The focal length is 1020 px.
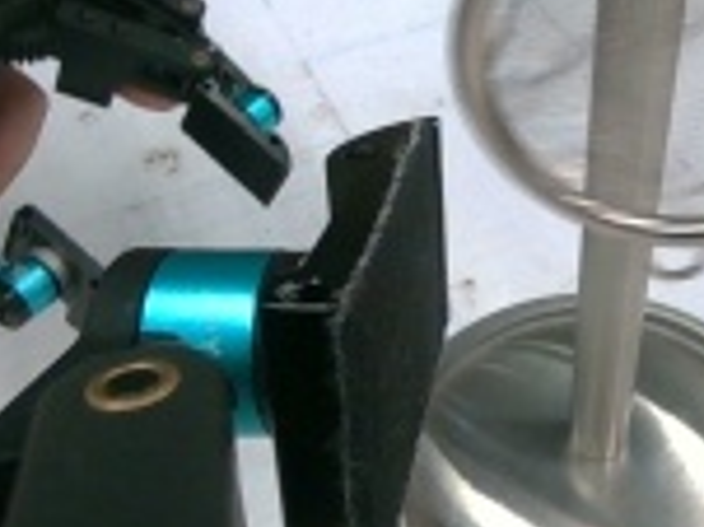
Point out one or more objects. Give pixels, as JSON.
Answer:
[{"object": "hanging strainer", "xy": [692, 44]}]

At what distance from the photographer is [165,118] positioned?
0.491 metres

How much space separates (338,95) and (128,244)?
0.394 ft

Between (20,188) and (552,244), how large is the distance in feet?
0.752

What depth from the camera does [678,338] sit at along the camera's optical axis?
0.366m

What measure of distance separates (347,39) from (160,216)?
140 mm

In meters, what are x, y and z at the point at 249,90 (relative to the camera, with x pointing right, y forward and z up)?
(-0.032, 0.343, 0.057)

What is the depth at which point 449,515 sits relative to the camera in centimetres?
33.3

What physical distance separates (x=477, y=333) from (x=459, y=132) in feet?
0.388

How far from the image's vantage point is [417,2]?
1.759ft

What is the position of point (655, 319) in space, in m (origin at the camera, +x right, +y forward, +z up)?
(0.114, 0.374, -0.022)

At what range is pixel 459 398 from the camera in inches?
14.25

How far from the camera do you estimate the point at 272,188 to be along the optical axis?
1.094ft

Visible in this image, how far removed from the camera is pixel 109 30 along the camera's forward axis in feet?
1.086

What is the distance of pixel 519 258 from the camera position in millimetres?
408
